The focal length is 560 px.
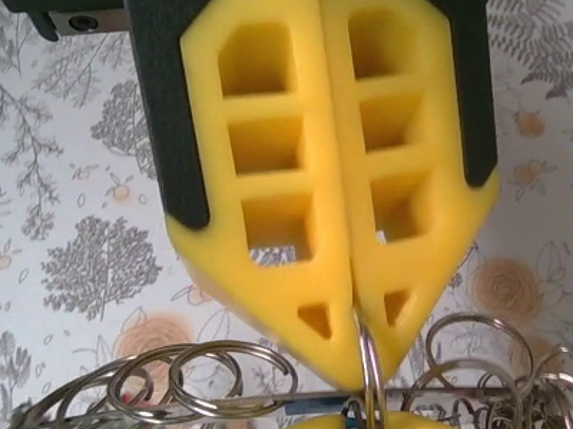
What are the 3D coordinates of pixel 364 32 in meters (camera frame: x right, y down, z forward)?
(0.012, -0.028, 0.086)

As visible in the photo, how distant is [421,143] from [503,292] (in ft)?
0.815

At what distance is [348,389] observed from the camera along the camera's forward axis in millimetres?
86

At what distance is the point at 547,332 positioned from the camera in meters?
0.294

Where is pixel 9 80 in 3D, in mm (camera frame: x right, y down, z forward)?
(-173, -84, 377)

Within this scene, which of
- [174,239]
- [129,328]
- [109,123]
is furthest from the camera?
[109,123]

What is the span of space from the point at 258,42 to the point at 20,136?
0.318m

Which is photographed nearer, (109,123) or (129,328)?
(129,328)

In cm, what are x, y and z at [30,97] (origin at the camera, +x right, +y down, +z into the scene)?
(-15.8, -7.3, 37.1)

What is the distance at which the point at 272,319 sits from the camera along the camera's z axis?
82 millimetres

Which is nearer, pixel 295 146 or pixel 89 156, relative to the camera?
pixel 295 146

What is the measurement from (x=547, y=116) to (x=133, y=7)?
33.6 centimetres

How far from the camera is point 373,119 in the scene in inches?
3.42

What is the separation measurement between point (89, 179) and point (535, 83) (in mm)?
291

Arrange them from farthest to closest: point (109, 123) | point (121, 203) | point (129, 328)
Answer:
point (109, 123) > point (121, 203) > point (129, 328)

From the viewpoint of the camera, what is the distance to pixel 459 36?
8.4 cm

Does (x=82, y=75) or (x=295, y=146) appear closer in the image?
(x=295, y=146)

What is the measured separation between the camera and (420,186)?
90 millimetres

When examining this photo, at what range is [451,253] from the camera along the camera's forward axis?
0.284 ft

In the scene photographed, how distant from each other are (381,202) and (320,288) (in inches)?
0.78

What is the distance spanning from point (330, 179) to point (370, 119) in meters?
0.013

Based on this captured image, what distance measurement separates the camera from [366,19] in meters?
0.084

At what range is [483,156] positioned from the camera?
8.6cm
